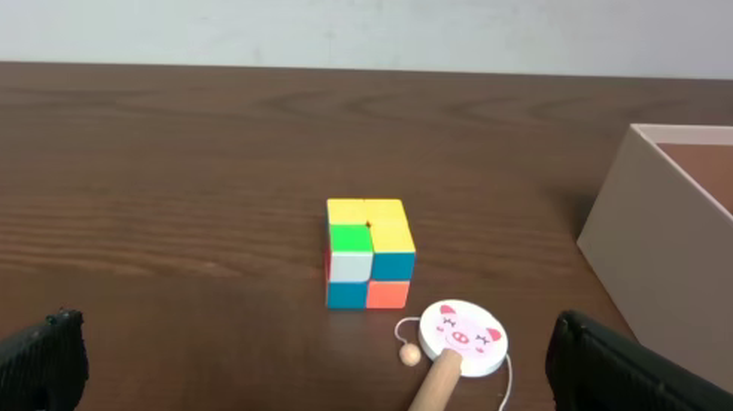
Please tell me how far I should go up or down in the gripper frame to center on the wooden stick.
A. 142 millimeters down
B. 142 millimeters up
A. 142 millimeters down

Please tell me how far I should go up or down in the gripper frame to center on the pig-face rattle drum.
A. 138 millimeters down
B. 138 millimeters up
A. 138 millimeters down

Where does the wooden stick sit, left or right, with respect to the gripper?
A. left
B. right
B. right

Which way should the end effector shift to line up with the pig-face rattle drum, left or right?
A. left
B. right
B. right

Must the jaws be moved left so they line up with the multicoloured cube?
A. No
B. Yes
A. No

